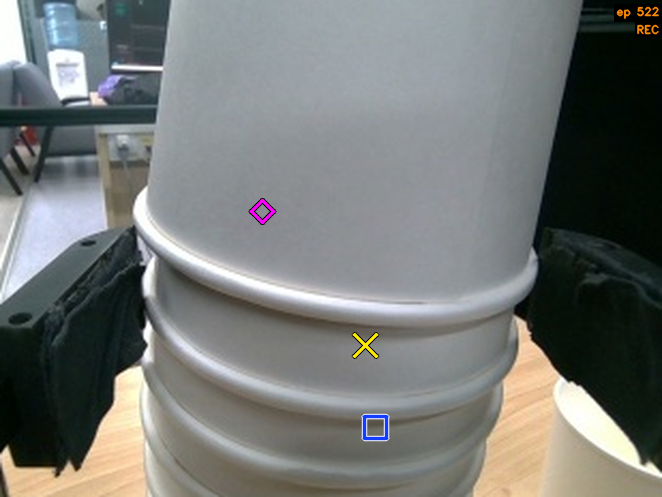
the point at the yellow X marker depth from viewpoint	0.065 m
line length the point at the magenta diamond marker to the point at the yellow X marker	0.023 m
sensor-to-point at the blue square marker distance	0.070 m
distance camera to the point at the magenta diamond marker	0.061 m
